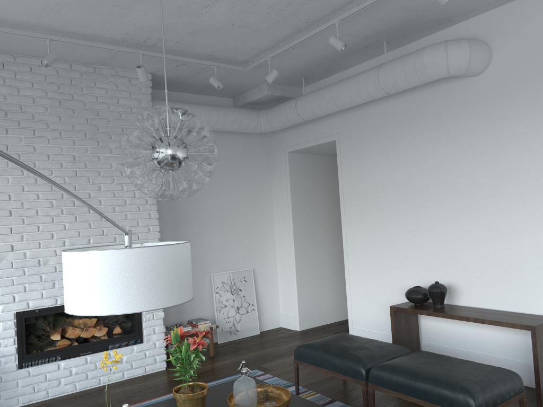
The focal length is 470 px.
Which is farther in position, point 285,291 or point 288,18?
point 285,291

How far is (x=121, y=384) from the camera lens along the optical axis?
4641 millimetres

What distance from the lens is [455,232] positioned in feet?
14.6

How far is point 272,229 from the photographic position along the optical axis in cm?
671

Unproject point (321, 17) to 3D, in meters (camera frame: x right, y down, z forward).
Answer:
(0.43, -1.59, 4.01)

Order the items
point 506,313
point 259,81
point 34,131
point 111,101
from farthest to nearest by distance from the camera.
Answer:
point 259,81, point 111,101, point 34,131, point 506,313

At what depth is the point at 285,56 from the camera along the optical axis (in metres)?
4.94

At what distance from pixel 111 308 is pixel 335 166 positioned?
578cm

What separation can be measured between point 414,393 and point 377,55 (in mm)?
3490

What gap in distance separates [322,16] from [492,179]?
205cm

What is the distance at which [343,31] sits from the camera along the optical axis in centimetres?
434

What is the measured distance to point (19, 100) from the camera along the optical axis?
437 centimetres

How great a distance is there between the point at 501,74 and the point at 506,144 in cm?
60

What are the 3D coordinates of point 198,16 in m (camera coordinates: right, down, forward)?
(-0.60, -1.53, 3.85)

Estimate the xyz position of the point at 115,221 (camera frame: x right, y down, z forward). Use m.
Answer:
(-1.60, 0.19, 4.83)

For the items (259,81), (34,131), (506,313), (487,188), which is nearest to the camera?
(506,313)

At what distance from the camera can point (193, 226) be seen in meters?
5.98

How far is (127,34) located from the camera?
412 cm

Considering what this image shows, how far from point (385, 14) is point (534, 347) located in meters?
2.91

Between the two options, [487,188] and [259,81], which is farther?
[259,81]

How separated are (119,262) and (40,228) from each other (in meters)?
3.41

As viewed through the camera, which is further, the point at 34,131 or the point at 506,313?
the point at 34,131

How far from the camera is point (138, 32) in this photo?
13.4ft
